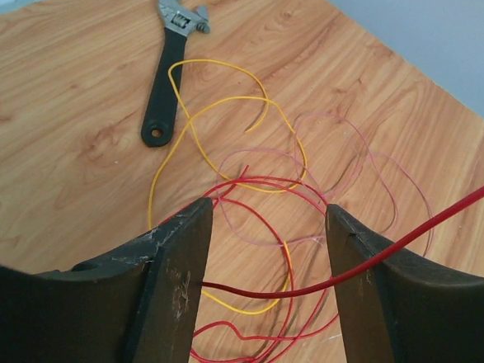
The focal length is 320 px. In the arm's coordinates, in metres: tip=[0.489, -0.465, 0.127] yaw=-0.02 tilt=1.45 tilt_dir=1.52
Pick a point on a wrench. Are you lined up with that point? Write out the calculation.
Wrench: at (182, 21)
Spot straight below the gripper: (229, 267)
Error right in the image ≈ -0.075 m
Error up in the image ≈ 0.234 m
Image right, in the arm's axes = (cos(yaw), sin(yaw)) = (cos(-0.02), sin(-0.02)) = (1.000, -0.020)
Image up, in the arm's axes = (-sin(yaw), cos(yaw)) = (0.020, 1.000)
Move = error right * image right + error up * image up = -0.075 * (1.000, -0.020) + 0.234 * (0.020, 1.000) = (-0.070, 0.236) m
New position = tip + move = (0.489, -0.465) + (-0.070, 0.236) = (0.419, -0.229) m
Length of the move = sqrt((-0.070)^2 + 0.236^2) = 0.246 m
Lined up (within 0.02 m)? 0.246 >= 0.02, so no
